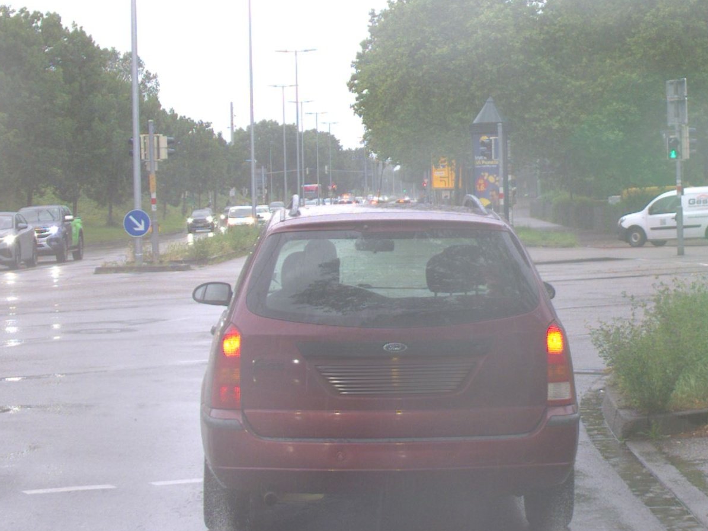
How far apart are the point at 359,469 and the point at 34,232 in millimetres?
48256

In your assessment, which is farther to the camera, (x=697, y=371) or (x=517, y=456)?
(x=697, y=371)

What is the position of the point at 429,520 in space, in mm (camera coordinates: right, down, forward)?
(298, 1000, 8028)

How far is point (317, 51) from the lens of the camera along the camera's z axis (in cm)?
815

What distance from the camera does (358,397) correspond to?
8166 mm

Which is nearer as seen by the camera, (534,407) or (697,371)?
(534,407)

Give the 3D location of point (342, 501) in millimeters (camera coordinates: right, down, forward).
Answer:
(-45, 938, 8136)

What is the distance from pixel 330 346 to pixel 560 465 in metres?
1.03

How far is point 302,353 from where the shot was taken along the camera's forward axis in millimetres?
8139

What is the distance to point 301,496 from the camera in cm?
812

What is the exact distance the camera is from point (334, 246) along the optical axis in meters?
8.16

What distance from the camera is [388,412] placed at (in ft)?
26.7

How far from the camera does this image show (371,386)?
8.16 metres

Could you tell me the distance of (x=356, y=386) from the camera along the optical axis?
26.8 feet

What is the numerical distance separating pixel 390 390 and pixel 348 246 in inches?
23.5

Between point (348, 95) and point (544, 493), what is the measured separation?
1776mm

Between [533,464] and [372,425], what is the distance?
67cm

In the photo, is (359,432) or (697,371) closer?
(359,432)

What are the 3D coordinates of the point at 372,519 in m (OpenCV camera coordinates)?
(0.08, 1.01, 8.12)

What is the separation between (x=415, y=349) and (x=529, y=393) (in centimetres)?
50

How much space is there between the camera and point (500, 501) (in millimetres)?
8160
